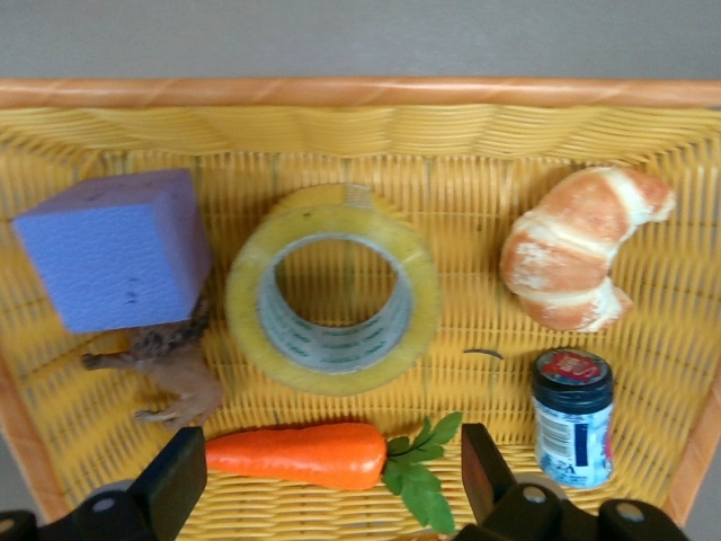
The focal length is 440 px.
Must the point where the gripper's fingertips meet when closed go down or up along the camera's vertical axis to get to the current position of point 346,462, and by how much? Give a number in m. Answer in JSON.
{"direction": "down", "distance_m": 0.067}

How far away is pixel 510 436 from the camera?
32.6 centimetres

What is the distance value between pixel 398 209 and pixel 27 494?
1.150ft

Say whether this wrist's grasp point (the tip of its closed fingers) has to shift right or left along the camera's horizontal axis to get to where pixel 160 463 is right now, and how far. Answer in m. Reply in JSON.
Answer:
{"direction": "left", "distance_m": 0.046}

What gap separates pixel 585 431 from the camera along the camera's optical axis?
0.866 ft

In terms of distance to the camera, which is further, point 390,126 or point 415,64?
point 415,64

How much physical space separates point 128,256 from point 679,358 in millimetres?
308

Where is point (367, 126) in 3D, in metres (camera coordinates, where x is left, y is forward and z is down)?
(-0.002, 0.201, -0.067)

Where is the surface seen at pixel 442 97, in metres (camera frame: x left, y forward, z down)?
(-0.032, 0.176, -0.071)

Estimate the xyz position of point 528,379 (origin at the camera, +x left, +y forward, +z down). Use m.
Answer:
(-0.118, 0.309, 0.076)

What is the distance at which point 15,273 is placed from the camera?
217mm

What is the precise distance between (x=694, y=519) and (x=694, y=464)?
5.97 inches

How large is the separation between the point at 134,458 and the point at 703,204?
0.379 metres

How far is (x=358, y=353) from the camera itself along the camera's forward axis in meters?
0.255

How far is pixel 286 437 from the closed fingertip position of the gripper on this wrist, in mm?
155

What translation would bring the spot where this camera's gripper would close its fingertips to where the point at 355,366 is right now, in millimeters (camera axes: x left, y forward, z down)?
(-7, 82, -7)

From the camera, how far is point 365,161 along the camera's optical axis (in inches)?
9.79

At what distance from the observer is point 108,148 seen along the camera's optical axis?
0.741ft

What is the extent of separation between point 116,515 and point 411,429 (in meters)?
0.247

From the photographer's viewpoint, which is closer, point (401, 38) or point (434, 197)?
point (401, 38)

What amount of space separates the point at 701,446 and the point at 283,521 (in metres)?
0.264

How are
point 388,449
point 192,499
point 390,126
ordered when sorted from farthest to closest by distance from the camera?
point 388,449, point 390,126, point 192,499

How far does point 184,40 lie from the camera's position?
0.743ft

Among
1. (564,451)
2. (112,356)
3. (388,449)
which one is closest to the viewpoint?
(112,356)

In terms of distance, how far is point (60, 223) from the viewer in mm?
185

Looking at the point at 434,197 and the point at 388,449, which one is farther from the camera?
the point at 388,449

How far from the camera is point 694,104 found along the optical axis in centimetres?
18.3
